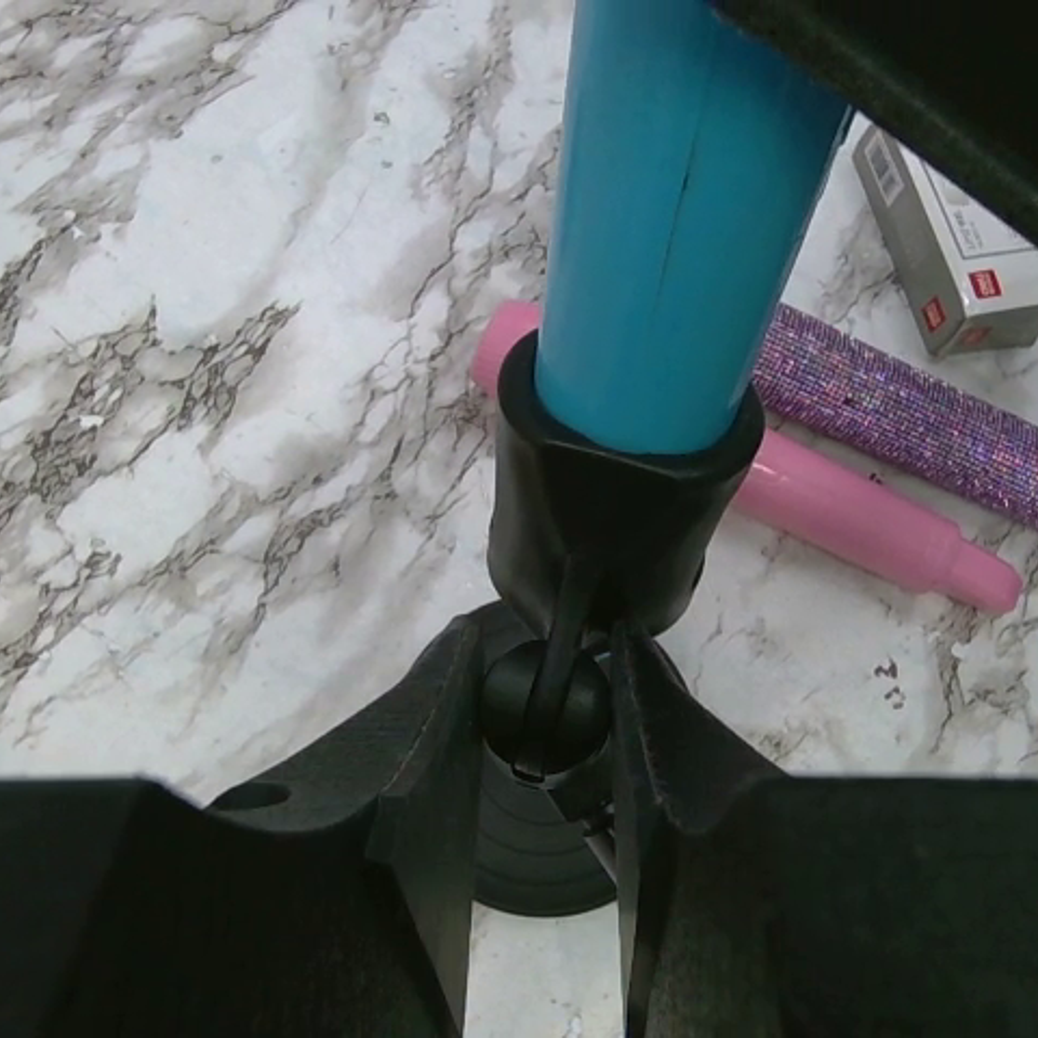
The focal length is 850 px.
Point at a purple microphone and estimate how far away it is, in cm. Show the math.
Position in the image: (950, 422)
Opposite edges: (930, 482), (971, 396)
Apparent size = √((971 - 930)² + (482 - 396)²) = 95 px
Physical size ≈ 3.8 cm
Distance from the camera = focal length · physical size / apparent size = 850 · 3.8 / 95 = 34.0 cm
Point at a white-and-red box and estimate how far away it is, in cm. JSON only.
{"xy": [950, 241], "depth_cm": 36.5}
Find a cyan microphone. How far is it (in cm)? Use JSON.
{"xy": [680, 217], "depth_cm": 9.6}
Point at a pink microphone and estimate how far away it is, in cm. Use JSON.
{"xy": [863, 522], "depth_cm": 32.7}
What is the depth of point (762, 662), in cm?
33.6
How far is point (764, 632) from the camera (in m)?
0.339
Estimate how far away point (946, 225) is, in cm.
36.7
